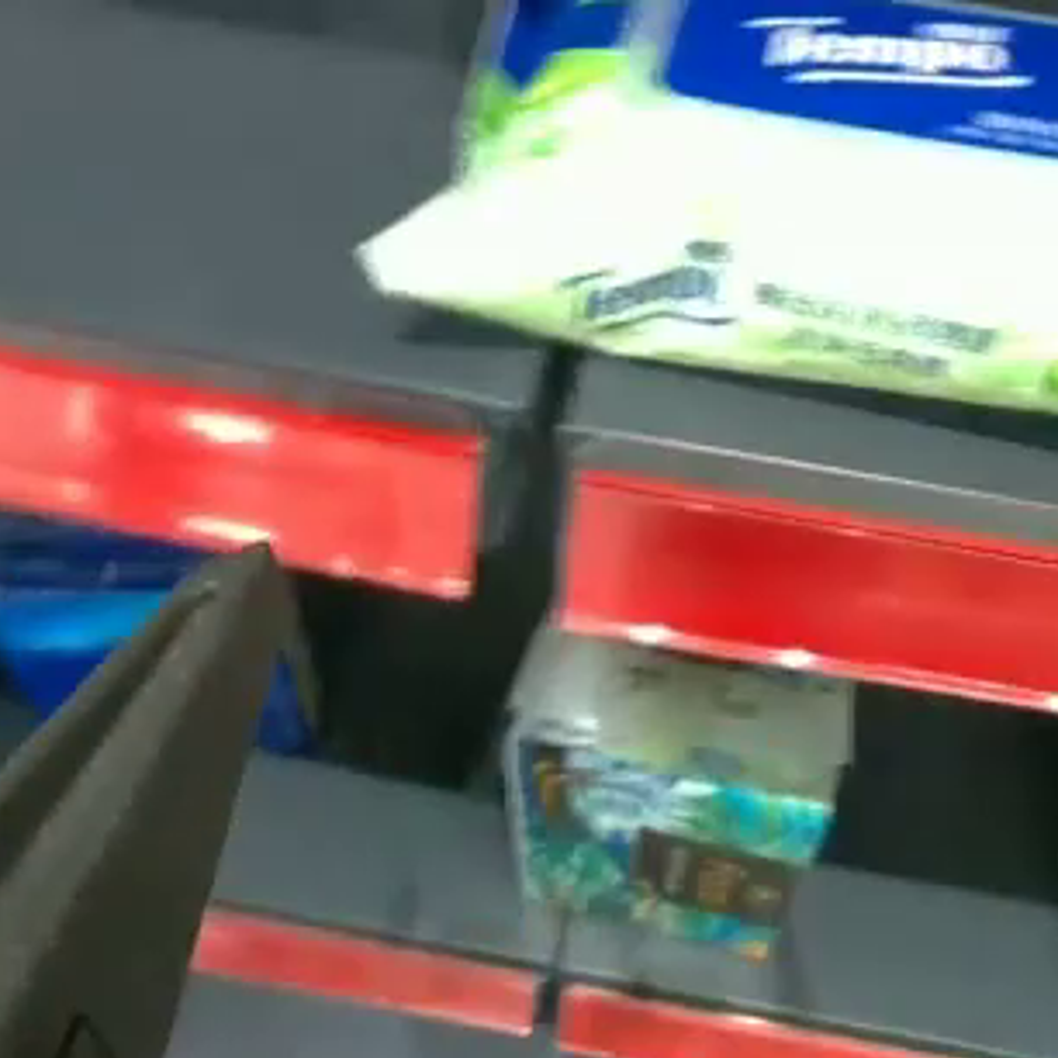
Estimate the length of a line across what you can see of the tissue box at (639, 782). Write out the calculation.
Real size: about 13.5 cm
Opposite edges: (505, 751), (828, 827)
Size in the image = sqrt((828 - 505)^2 + (827 - 751)^2) = 332 px
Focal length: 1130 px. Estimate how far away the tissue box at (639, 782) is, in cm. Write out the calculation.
Distance from the camera = focal length * real size / size in the image = 1130 * 13.5 / 332 = 45.9 cm
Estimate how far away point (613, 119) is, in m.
0.24
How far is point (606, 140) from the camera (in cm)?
23.6
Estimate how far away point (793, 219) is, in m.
0.23
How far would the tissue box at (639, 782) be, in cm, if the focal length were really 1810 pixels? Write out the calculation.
Distance from the camera = focal length * real size / size in the image = 1810 * 13.5 / 332 = 73.6 cm
